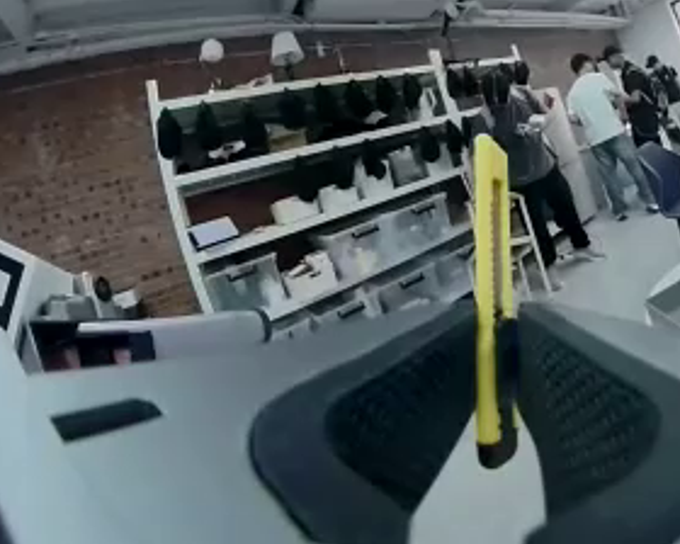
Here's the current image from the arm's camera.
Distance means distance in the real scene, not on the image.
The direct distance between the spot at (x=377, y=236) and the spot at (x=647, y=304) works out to 1.89 meters.
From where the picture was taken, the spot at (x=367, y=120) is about 2.48 meters away.
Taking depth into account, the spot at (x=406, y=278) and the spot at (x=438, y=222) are 0.43 meters apart.
